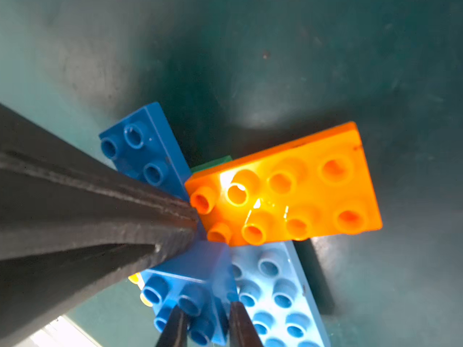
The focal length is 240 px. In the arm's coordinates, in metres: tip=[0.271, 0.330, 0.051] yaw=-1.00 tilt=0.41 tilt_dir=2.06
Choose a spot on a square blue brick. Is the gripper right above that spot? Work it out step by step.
Square blue brick: at (275, 295)
Where the gripper would land: (199, 320)
Error right in the picture ≈ 0.026 m
Error up in the picture ≈ 0.000 m
Picture right, in the arm's axes = (cos(yaw), sin(yaw)) = (cos(-1.00), sin(-1.00)) = (0.540, -0.841)
Picture up, in the arm's axes = (-sin(yaw), cos(yaw)) = (0.841, 0.540)
Move = error right × picture right + error up × picture up = 0.026 × (0.540, -0.841) + 0.000 × (0.841, 0.540) = (0.014, -0.022) m
Goal = tip + move = (0.271, 0.330) + (0.014, -0.022) = (0.285, 0.308) m
Distance to move = √(0.014² + (-0.022)²) = 0.026 m
Lined up (within 0.02 m)? 0.026 ≥ 0.02, so no
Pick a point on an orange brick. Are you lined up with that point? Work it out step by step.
Orange brick: at (297, 190)
Where the gripper would land: (199, 320)
Error right in the picture ≈ 0.027 m
Error up in the picture ≈ 0.047 m
Picture right, in the arm's axes = (cos(yaw), sin(yaw)) = (cos(-1.00), sin(-1.00)) = (0.540, -0.841)
Picture up, in the arm's axes = (-sin(yaw), cos(yaw)) = (0.841, 0.540)
Move = error right × picture right + error up × picture up = 0.027 × (0.540, -0.841) + 0.047 × (0.841, 0.540) = (0.054, 0.003) m
Goal = tip + move = (0.271, 0.330) + (0.054, 0.003) = (0.325, 0.333) m
Distance to move = √(0.054² + 0.003²) = 0.054 m
Lined up (within 0.02 m)? 0.054 ≥ 0.02, so no
